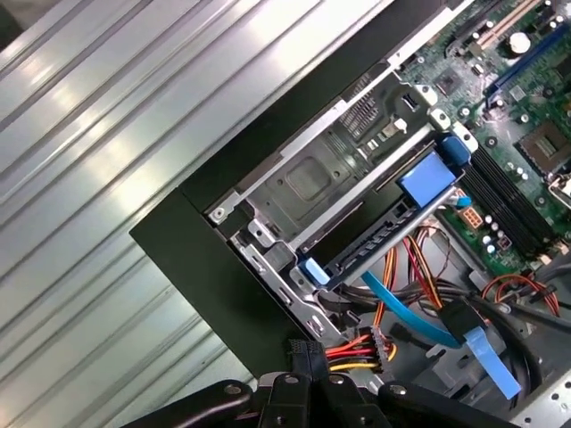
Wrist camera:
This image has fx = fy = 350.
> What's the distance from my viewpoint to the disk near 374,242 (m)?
Its depth is about 0.210 meters.
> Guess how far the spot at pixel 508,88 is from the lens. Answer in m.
Looks like 0.343 meters.
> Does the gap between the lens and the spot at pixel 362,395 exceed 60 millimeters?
Yes.
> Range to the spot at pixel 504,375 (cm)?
It's about 14.9 centimeters away.
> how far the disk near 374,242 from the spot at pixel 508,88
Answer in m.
Roughly 0.256 meters.
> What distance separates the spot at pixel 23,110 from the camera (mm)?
Roughly 357 millimeters from the viewpoint.
